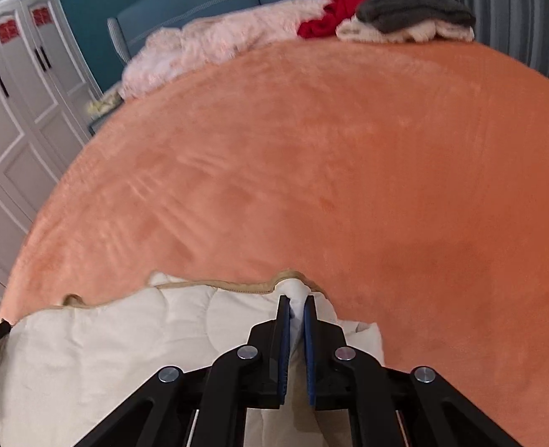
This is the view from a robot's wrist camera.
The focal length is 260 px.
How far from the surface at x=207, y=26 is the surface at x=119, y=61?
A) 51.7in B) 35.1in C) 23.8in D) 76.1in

B) 35.1in

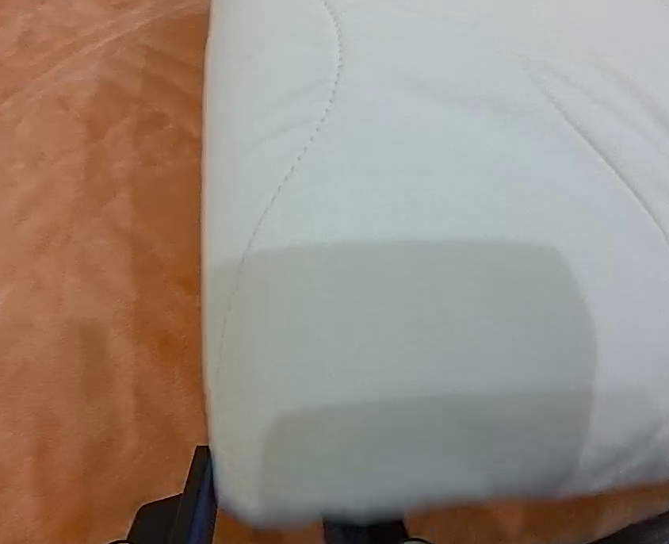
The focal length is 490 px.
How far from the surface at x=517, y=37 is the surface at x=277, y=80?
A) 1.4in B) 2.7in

B) 2.7in

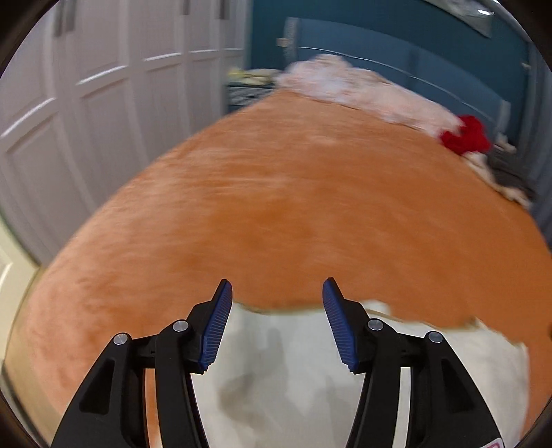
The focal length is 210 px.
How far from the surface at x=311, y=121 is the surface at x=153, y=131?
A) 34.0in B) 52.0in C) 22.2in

A) 34.0in

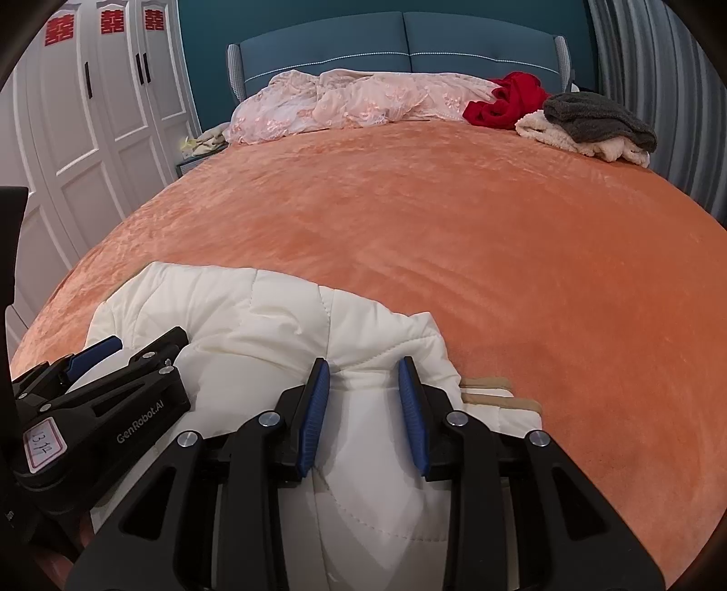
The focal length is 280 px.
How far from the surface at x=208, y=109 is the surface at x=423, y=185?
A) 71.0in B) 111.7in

A) 71.0in

